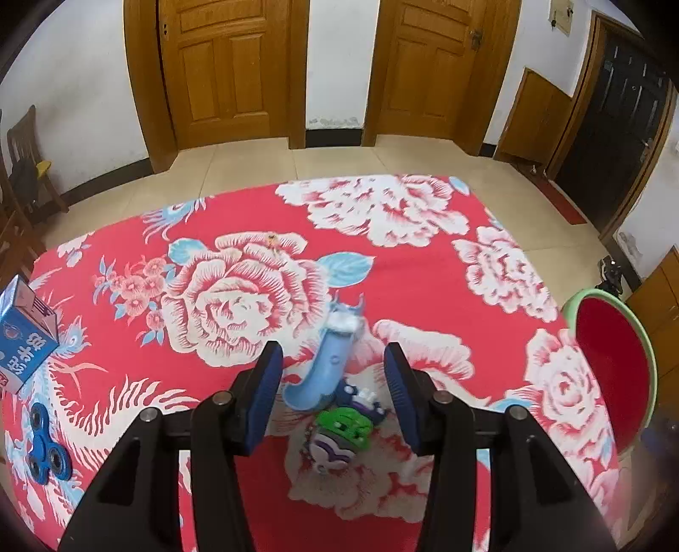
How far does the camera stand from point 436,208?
9.33 inches

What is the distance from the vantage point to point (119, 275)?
0.542ft

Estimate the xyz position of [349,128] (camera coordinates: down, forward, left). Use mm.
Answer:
(-920, 1384, -78)

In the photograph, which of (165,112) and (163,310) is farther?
(165,112)

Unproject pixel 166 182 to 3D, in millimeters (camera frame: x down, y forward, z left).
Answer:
(-570, 1196, 985)

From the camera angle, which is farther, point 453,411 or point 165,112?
point 165,112

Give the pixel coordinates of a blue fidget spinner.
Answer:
(45, 446)

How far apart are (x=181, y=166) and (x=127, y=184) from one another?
426 mm

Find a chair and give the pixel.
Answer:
(25,139)

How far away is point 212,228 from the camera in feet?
0.66

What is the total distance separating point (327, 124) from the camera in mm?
1345

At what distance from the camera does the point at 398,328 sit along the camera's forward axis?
15.7cm

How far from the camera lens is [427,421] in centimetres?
7.1

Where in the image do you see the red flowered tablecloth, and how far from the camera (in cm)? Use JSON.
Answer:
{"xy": [425, 263], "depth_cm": 19.1}

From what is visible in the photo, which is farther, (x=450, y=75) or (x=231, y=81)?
(x=450, y=75)

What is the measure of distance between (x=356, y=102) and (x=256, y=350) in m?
1.55

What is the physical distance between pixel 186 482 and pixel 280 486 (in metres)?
0.05

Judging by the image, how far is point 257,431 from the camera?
7.5 centimetres

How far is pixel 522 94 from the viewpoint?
3.857 feet

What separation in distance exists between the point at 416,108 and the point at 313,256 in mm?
1905

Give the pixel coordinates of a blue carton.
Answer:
(21, 336)
